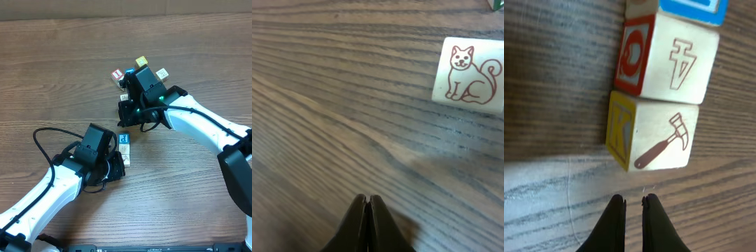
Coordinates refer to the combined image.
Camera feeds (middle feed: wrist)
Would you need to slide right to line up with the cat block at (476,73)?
Yes.
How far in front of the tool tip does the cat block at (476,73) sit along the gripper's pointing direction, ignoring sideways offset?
0.025 m.
